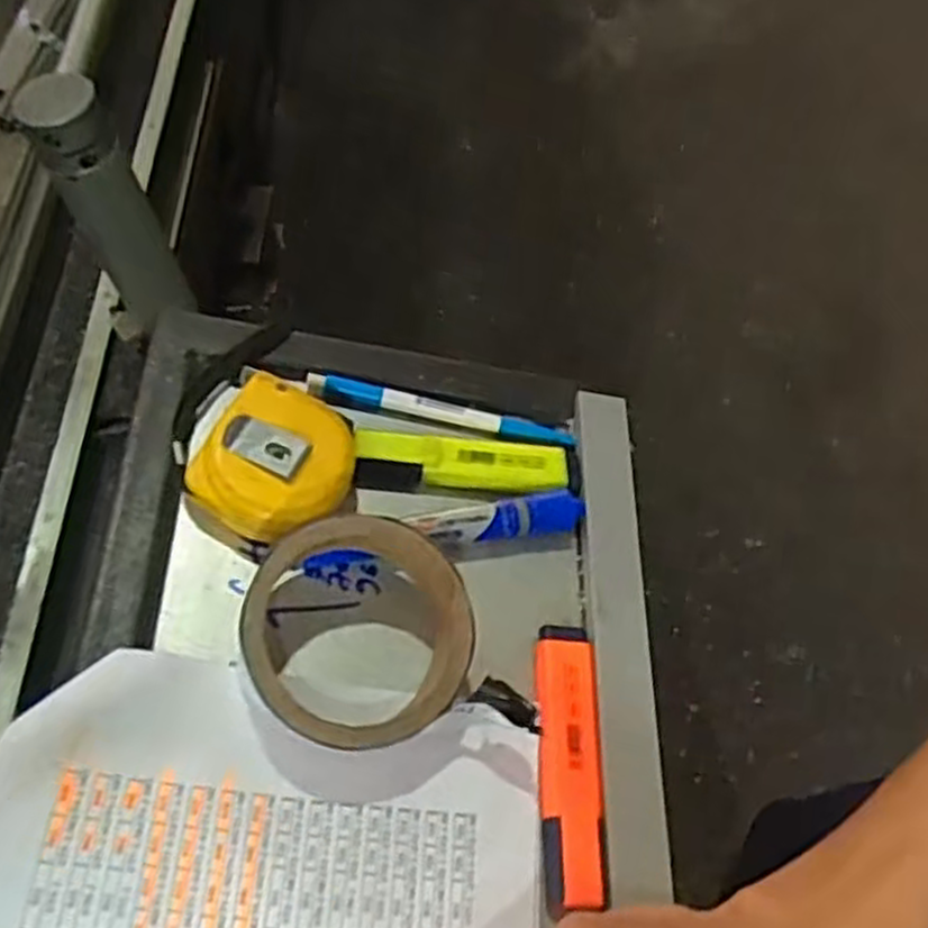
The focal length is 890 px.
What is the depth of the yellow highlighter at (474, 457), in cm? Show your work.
Opposite edges: (356, 452), (569, 474)
True size across the view ≈ 10.6 cm
Size in pixels = √((569 - 356)² + (474 - 452)²) = 214 px
Depth = focal length · true size / size in pixels = 890 · 10.6 / 214 = 44.1 cm
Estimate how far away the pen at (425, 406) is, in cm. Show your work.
Opposite edges: (305, 382), (576, 444)
True size across the view ≈ 14.3 cm
Size in pixels = √((576 - 305)² + (444 - 382)²) = 278 px
Depth = focal length · true size / size in pixels = 890 · 14.3 / 278 = 45.8 cm
